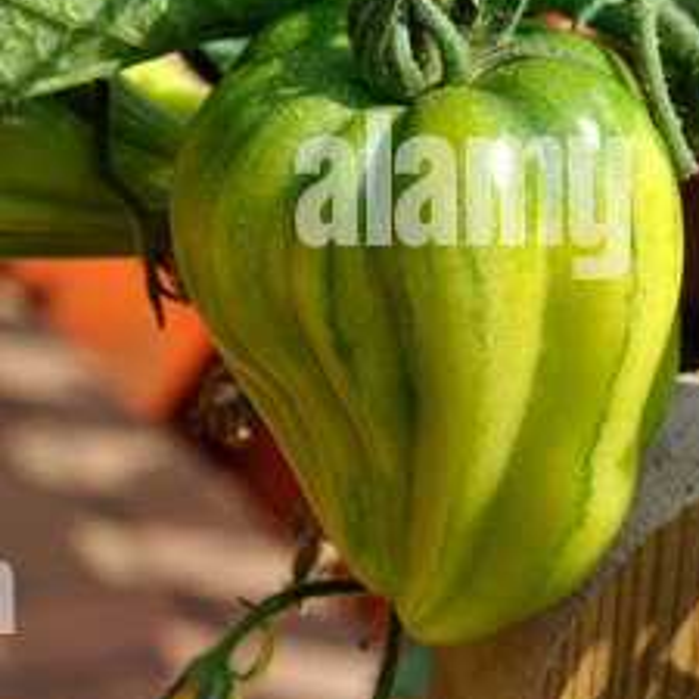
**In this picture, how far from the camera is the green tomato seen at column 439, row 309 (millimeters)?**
around 383 mm

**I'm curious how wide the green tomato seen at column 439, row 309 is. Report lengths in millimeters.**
around 71 mm

